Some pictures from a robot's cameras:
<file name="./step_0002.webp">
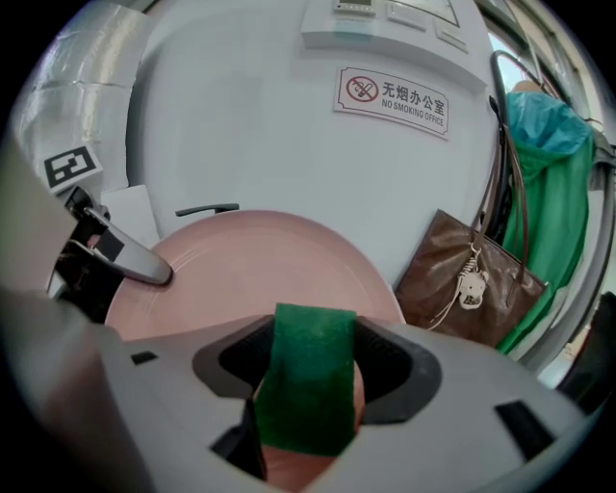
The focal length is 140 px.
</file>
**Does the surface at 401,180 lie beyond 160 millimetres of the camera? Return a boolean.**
true

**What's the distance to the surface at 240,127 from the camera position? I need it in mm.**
Roughly 252 millimetres.

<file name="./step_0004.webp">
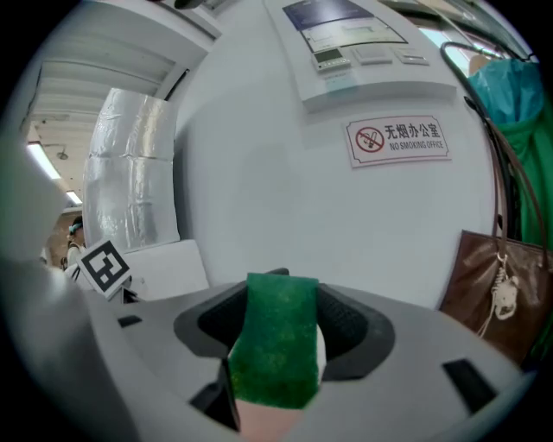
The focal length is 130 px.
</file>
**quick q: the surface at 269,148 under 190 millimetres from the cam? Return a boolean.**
false

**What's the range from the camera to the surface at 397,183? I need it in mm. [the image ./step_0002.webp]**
Looks like 264 millimetres.

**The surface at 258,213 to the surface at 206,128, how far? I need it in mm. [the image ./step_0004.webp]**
Roughly 474 millimetres.

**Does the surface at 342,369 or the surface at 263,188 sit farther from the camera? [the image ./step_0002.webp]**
The surface at 263,188 is more distant.

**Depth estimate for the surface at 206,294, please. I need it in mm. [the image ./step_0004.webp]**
About 67 millimetres from the camera.

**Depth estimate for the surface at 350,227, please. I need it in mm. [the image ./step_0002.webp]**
Approximately 315 millimetres.

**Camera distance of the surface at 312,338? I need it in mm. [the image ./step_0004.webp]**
78 millimetres or so.

